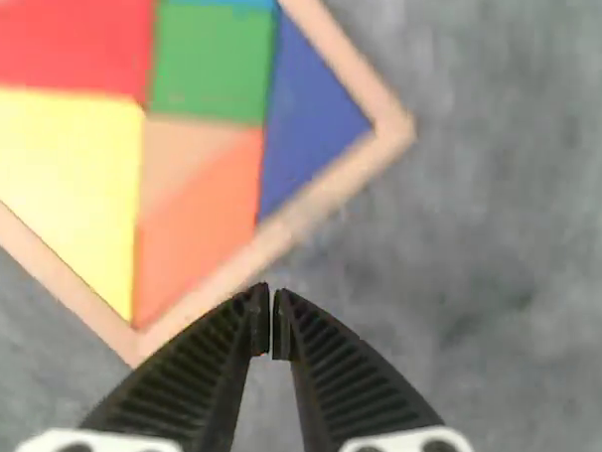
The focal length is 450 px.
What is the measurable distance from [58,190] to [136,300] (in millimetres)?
42

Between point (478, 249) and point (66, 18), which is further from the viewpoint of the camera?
point (478, 249)

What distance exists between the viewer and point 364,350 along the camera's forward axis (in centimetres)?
10.2

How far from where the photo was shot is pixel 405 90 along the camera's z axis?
155 millimetres

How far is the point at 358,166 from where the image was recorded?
0.511ft

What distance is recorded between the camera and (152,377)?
91mm

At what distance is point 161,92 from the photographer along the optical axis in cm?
14.2

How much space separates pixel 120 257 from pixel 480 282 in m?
0.13

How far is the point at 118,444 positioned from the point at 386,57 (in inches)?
5.35

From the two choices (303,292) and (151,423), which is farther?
(303,292)

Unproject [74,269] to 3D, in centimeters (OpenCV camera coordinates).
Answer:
(-7.4, 1.4, 14.7)

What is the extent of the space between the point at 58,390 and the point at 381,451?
12.3cm

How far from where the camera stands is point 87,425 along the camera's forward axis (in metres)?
0.08

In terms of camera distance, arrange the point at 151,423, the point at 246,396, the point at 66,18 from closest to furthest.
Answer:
the point at 151,423
the point at 66,18
the point at 246,396

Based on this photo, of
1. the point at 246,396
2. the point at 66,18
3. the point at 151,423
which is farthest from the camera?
the point at 246,396

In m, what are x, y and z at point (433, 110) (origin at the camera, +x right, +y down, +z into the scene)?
(0.046, -0.040, 0.157)

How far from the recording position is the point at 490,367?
17.1cm

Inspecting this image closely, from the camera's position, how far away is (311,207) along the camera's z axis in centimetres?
15.5

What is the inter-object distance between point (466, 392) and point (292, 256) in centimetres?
8.6

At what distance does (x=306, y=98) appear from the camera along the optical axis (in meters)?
0.15

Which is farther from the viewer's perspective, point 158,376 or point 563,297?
point 563,297

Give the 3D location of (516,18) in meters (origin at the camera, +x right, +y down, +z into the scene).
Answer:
(0.075, -0.073, 0.157)
